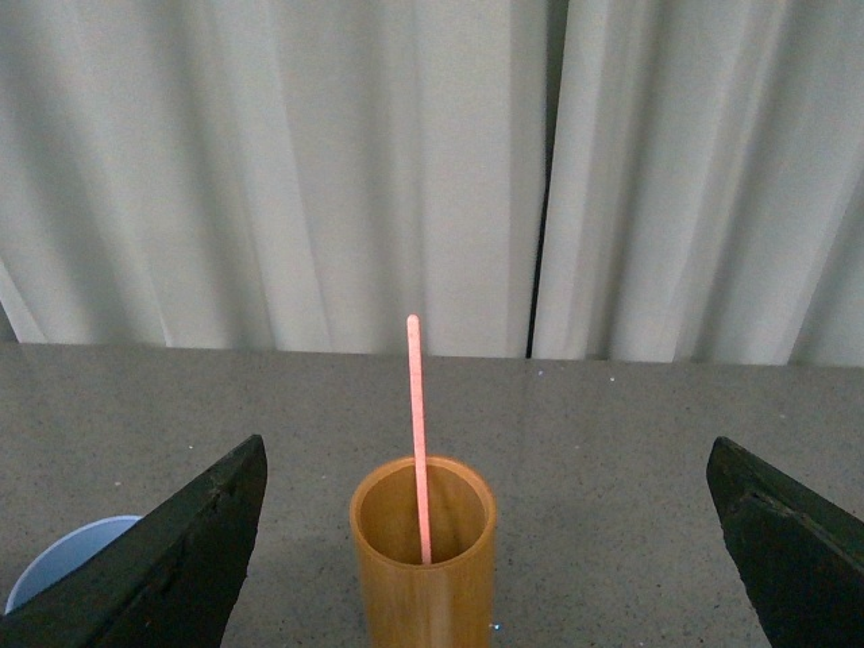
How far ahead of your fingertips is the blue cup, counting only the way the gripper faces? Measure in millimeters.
118
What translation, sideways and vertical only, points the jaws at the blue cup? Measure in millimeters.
left by 204 and down by 180
